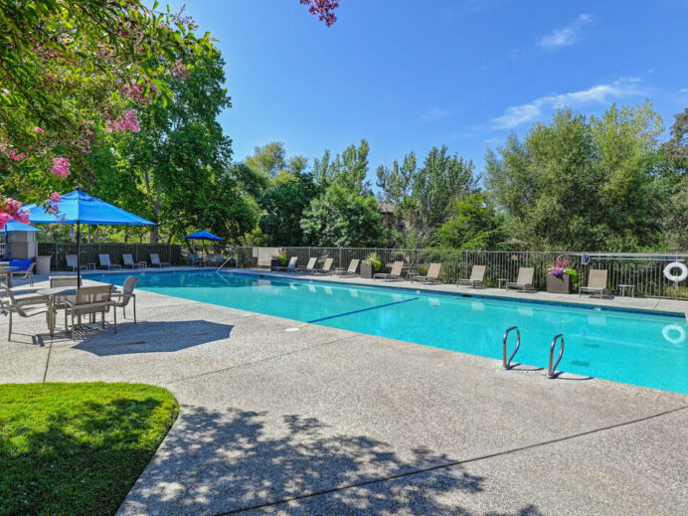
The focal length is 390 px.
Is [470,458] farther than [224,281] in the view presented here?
No

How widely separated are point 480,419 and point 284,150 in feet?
157

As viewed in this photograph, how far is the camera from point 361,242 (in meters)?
21.7

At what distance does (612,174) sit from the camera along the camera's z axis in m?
16.8

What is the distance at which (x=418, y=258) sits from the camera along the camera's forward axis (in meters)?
16.2

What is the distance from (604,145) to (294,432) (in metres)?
20.6

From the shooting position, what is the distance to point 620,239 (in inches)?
645

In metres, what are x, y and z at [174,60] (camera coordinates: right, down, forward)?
(-0.97, -1.14, 2.28)

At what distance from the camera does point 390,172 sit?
38886 millimetres

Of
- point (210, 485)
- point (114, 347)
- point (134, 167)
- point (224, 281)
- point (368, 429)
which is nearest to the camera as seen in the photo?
point (210, 485)

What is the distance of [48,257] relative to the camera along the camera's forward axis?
55.9 ft

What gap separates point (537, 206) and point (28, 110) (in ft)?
61.4

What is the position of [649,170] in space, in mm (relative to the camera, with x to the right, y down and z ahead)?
(18301, -5239, 22673)

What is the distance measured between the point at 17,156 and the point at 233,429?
9.25ft

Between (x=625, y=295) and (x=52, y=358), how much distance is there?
1358cm

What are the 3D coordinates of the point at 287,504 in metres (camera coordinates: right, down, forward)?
(-0.29, 1.28, 2.09)

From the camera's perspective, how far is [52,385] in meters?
3.85

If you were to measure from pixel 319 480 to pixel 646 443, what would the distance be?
2.25m

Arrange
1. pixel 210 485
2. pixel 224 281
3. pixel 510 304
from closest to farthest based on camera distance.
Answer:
pixel 210 485
pixel 510 304
pixel 224 281

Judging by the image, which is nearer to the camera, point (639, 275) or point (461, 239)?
point (639, 275)

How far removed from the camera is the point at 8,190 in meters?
3.30

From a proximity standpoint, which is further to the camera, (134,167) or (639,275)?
(134,167)

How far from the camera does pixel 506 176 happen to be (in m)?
20.5
